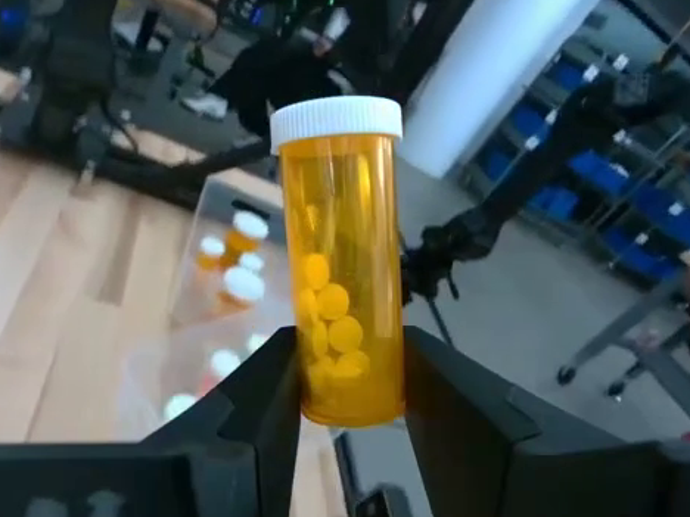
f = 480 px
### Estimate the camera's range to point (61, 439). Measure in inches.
Approximately 13 in

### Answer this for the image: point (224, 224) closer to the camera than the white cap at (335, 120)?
No

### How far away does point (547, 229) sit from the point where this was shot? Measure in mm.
Approximately 5375 mm

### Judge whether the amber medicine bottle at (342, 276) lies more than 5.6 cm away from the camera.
Yes

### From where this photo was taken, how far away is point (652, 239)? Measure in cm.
Approximately 507 cm

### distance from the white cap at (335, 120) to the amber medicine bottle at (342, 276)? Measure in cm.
Approximately 3 cm

